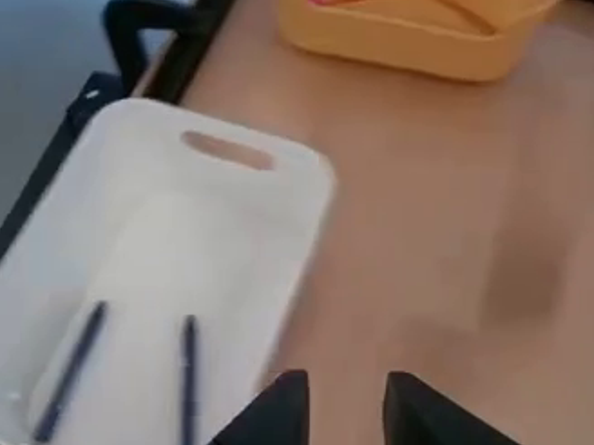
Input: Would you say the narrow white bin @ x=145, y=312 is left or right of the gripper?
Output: With the gripper as reference, the narrow white bin @ x=145, y=312 sits to the left.
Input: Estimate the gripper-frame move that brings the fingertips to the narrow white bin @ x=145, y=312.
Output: In the gripper's own frame, the offset from the fingertips to the narrow white bin @ x=145, y=312 is 10.3 cm to the left, 7.6 cm down and 23.9 cm forward.
